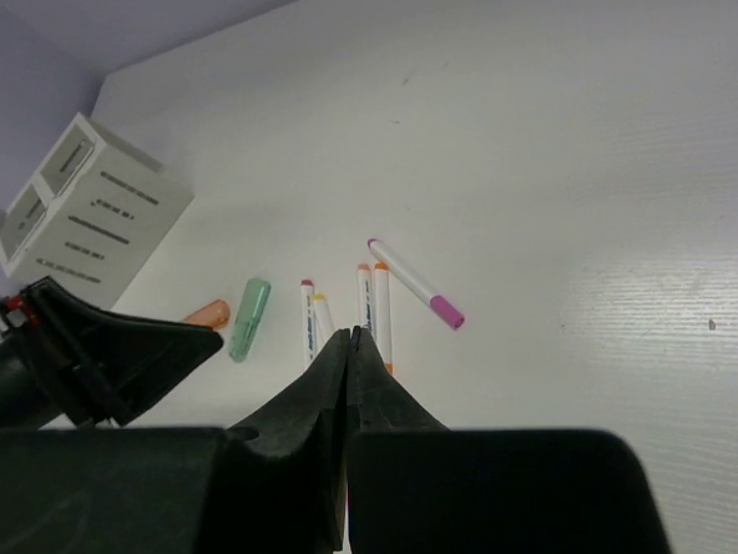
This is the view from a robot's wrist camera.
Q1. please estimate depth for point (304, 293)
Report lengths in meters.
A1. 0.485 m

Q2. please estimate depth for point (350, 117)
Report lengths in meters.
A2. 0.540 m

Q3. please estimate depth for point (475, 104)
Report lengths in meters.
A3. 0.462 m

